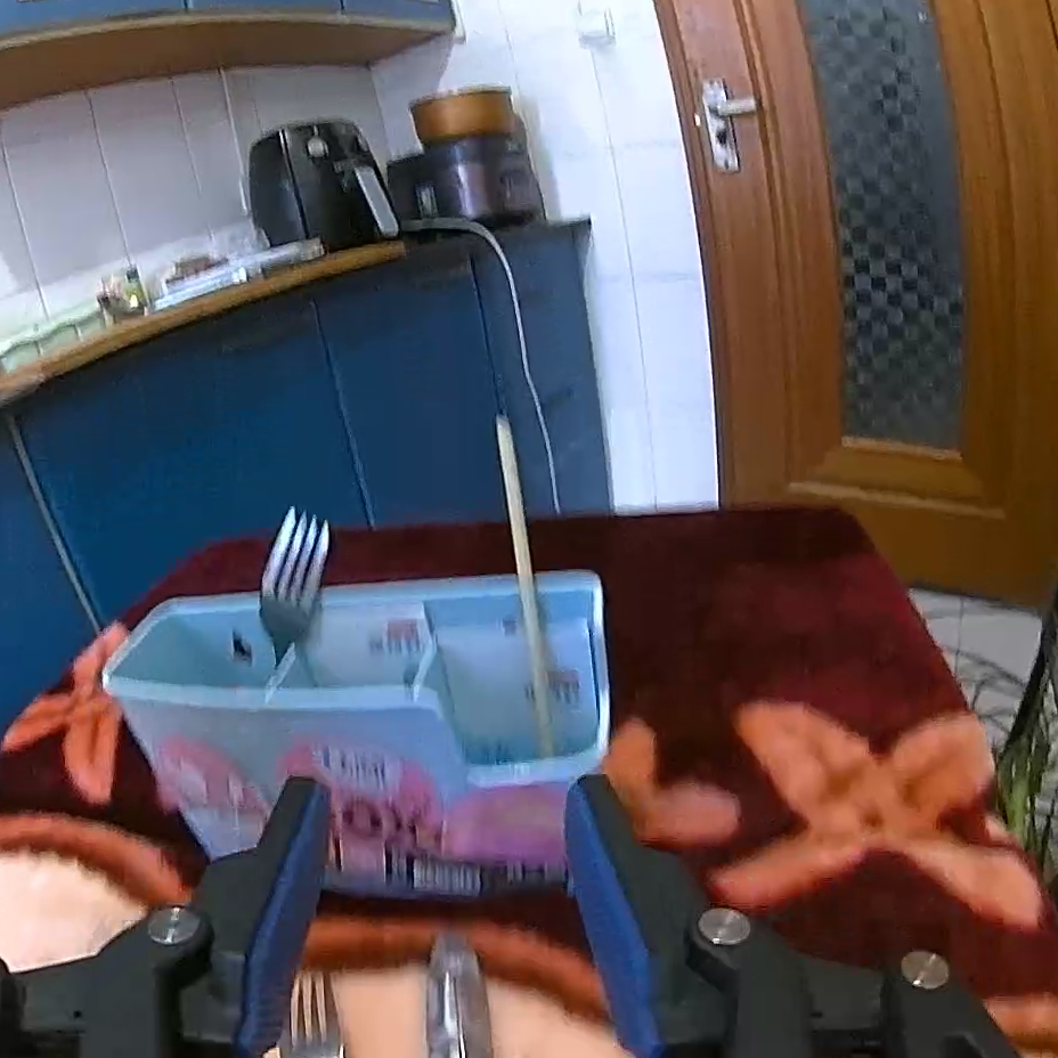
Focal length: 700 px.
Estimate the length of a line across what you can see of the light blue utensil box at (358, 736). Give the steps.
True size: about 12.5 cm
Opposite edges: (349, 588), (369, 891)
Apparent size = sqrt((369 - 349)^2 + (891 - 588)^2) = 304 px
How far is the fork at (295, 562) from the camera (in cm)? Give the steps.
True size: about 5.8 cm
Opposite edges: (274, 647), (308, 513)
Apparent size = sqrt((308 - 274)^2 + (647 - 513)^2) = 138 px
Depth = focal length * true size / apparent size = 700 * 5.8 / 138 = 29.4 cm
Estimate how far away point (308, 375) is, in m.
0.949
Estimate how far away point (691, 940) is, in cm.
7.4
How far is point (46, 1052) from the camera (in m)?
0.062
